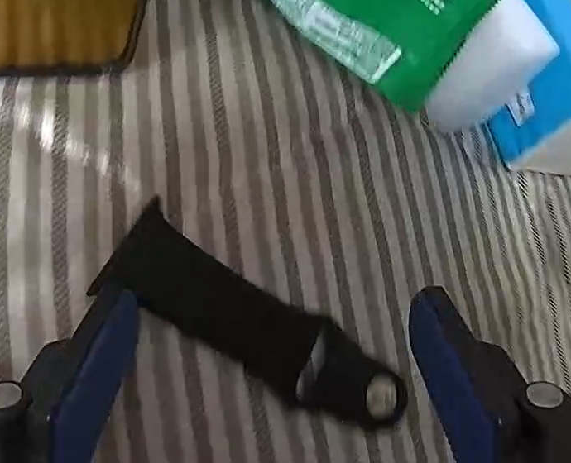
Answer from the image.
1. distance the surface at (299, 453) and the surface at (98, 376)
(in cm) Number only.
6.3
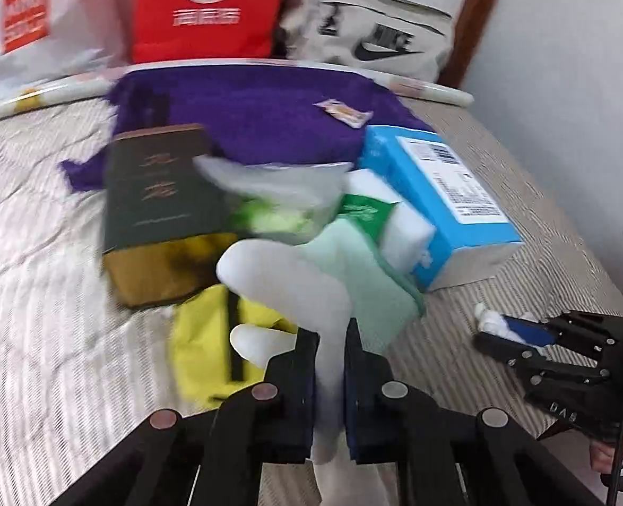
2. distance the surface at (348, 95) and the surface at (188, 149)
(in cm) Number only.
30.5
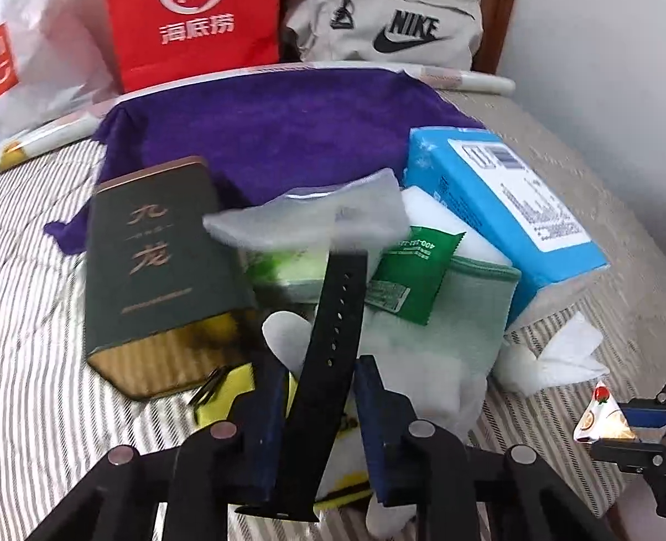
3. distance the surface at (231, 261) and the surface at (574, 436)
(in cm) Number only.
22.3
